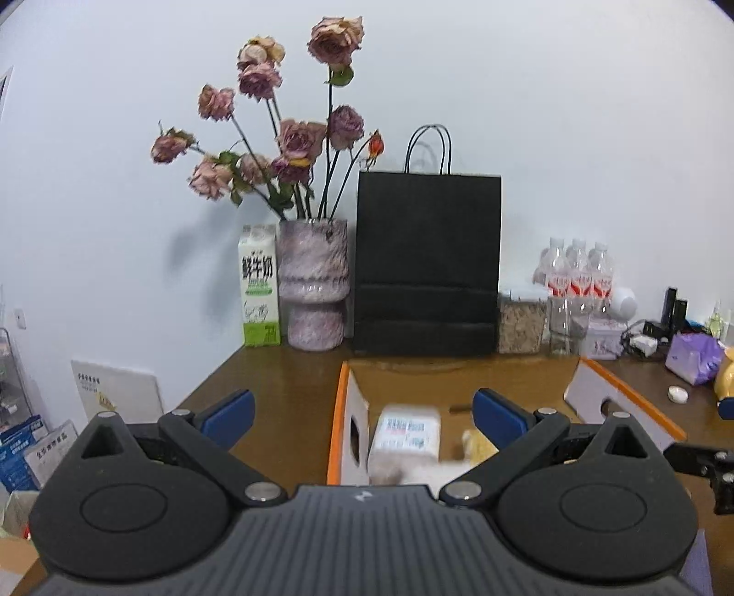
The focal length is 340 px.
foreground pick, the black paper bag vs the white wipes pack = white wipes pack
object width the black paper bag (centimeters) = 26
range to the milk carton (centimeters) = 64
